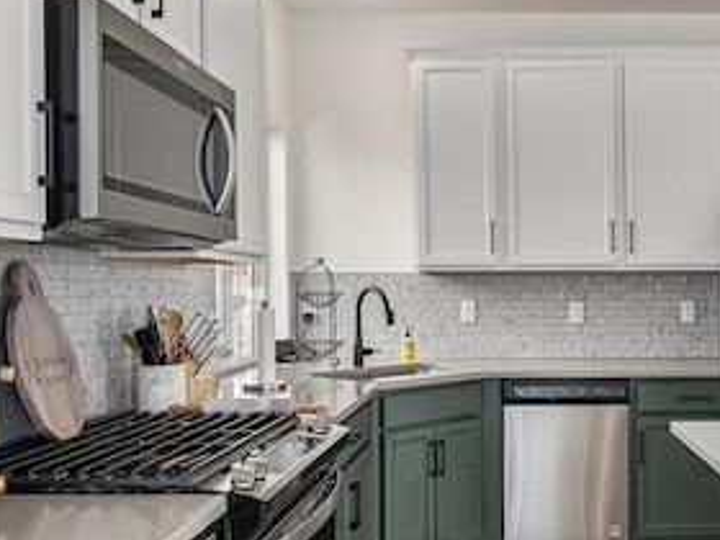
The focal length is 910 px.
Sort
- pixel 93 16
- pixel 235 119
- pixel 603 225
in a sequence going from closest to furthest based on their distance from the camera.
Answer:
pixel 93 16
pixel 235 119
pixel 603 225

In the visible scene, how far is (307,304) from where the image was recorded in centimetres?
471

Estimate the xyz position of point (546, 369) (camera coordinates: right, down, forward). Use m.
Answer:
(0.85, 0.45, 4.06)

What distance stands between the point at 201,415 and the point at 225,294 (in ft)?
5.02

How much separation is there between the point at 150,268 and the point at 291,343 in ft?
4.99

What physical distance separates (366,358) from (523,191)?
1141 mm

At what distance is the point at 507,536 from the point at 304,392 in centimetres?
132

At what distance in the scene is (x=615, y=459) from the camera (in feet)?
13.0

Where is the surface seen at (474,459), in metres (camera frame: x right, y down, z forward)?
(0.51, 0.84, 4.02)

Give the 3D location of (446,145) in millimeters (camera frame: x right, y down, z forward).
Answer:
(418, -590, 4317)

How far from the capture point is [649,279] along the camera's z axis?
442 cm

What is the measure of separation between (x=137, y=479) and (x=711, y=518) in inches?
116

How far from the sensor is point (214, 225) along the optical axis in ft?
8.05

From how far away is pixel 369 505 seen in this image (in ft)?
11.4

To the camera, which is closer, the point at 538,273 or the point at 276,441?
the point at 276,441

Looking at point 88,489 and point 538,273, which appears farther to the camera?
point 538,273

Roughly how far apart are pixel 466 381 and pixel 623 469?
2.65 ft

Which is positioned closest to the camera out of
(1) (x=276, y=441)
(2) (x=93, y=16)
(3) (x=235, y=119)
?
(2) (x=93, y=16)

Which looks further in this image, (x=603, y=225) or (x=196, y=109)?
(x=603, y=225)

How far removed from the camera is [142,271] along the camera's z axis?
309 cm

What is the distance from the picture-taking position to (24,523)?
1572 millimetres

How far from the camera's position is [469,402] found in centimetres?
399

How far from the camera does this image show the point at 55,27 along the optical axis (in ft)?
5.90
